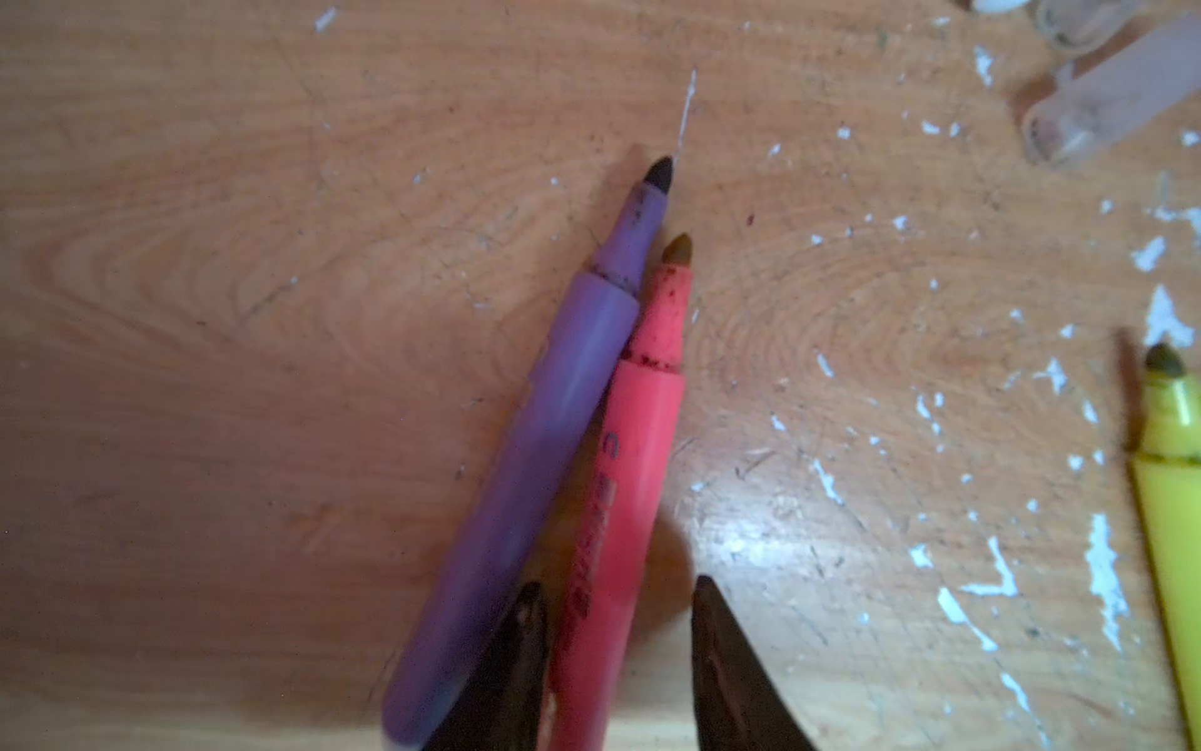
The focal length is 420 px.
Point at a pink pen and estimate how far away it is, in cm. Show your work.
Pixel: (640, 455)
Opposite edges: (590, 488), (659, 503)
Span in pixels = √((659 − 590)² + (503 − 488)²) = 71 px
Real span ≈ 1.4 cm
Distance = focal length × real span ÷ span in pixels = 420 × 1.4 ÷ 71 = 8.3 cm
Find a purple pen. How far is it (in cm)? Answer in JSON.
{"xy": [552, 423], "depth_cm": 8.2}
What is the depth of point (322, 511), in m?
0.092
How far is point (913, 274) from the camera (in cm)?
10.0
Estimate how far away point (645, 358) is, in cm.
8.5
